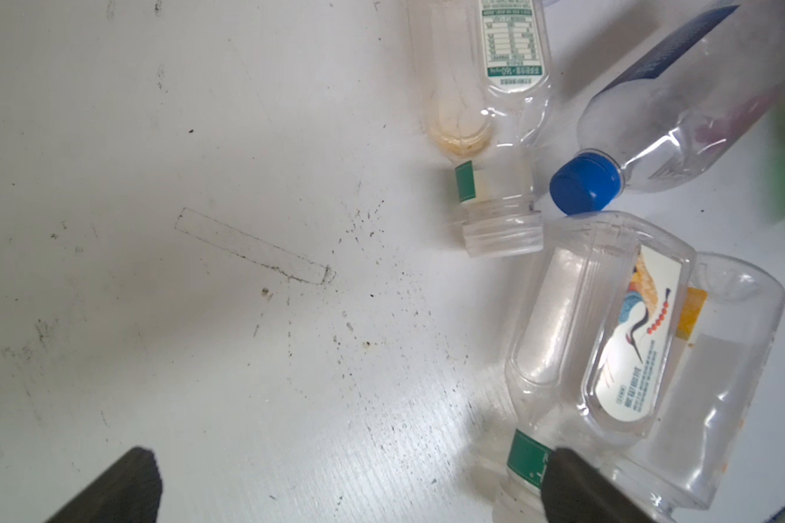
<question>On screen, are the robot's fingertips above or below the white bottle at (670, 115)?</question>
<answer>In the picture, the robot's fingertips are below the white bottle at (670, 115).</answer>
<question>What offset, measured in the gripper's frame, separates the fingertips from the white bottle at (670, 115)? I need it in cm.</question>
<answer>About 16.3 cm right, 5.2 cm up and 14.6 cm forward.</answer>
